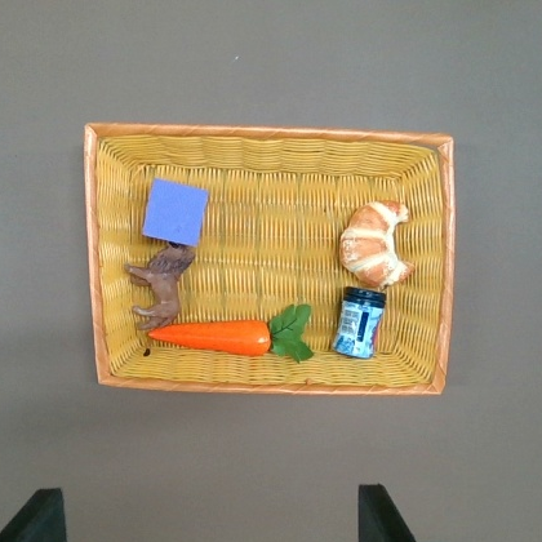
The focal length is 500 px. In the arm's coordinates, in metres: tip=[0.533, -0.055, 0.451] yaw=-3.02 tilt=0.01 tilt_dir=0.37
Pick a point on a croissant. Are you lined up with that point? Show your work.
Croissant: at (368, 250)
Going straight down, the gripper lands at: (238, 317)
Error right in the picture: about 0.148 m
Error up in the picture: about 0.078 m
Picture right, in the arm's axes = (cos(yaw), sin(yaw)) = (cos(-3.02), sin(-3.02)) = (-0.993, -0.121)
Picture up, in the arm's axes = (-sin(yaw), cos(yaw)) = (0.121, -0.993)
Move = error right * picture right + error up * picture up = 0.148 * (-0.993, -0.121) + 0.078 * (0.121, -0.993) = (-0.138, -0.095) m
Goal = tip + move = (0.533, -0.055) + (-0.138, -0.095) = (0.395, -0.150) m
Length of the move = sqrt((-0.138)^2 + (-0.095)^2) = 0.168 m
Lined up (within 0.02 m)? 0.168 >= 0.02, so no
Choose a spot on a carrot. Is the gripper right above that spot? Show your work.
Carrot: at (253, 338)
Going straight down, the gripper lands at: (238, 317)
Error right in the picture: about 0.017 m
Error up in the picture: about -0.022 m
Picture right, in the arm's axes = (cos(yaw), sin(yaw)) = (cos(-3.02), sin(-3.02)) = (-0.993, -0.121)
Picture up, in the arm's axes = (-sin(yaw), cos(yaw)) = (0.121, -0.993)
Move = error right * picture right + error up * picture up = 0.017 * (-0.993, -0.121) + (-0.022) * (0.121, -0.993) = (-0.020, 0.020) m
Goal = tip + move = (0.533, -0.055) + (-0.020, 0.020) = (0.513, -0.035) m
Length of the move = sqrt((-0.020)^2 + 0.020^2) = 0.028 m
Lined up (within 0.02 m)? 0.028 >= 0.02, so no
